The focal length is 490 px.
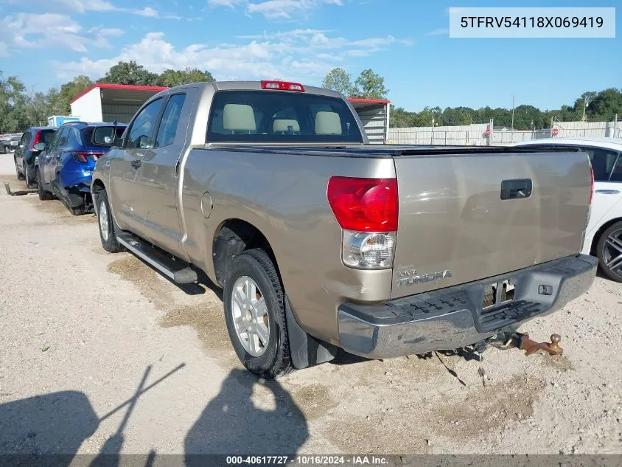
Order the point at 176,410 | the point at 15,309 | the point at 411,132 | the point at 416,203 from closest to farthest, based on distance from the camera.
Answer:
the point at 416,203
the point at 176,410
the point at 15,309
the point at 411,132

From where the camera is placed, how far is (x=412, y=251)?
247 centimetres

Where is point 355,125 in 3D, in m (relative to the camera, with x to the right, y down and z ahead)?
(0.47, -1.12, 5.13)

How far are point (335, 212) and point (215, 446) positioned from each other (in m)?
1.50

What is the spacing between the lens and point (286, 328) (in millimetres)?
3047

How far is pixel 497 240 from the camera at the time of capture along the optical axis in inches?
111

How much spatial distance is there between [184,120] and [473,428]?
3241mm

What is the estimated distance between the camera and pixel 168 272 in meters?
4.35

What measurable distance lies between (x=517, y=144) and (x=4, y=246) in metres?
7.64

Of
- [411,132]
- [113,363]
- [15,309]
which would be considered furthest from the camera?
[411,132]

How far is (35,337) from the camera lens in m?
4.14

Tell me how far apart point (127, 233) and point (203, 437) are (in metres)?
3.96

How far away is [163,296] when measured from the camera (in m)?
5.18

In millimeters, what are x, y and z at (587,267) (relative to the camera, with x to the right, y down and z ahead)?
(1850, 227, 3283)

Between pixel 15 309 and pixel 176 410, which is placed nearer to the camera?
pixel 176 410

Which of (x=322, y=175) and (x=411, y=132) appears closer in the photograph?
(x=322, y=175)

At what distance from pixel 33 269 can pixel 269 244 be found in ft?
14.3

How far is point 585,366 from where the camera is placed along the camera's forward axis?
3.66 metres

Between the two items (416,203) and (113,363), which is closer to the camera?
(416,203)

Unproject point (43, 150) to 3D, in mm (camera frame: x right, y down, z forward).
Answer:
(-6340, -1977, 11644)

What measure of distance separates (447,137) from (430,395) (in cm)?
3992

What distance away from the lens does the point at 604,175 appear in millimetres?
5803

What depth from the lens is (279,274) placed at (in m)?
3.15
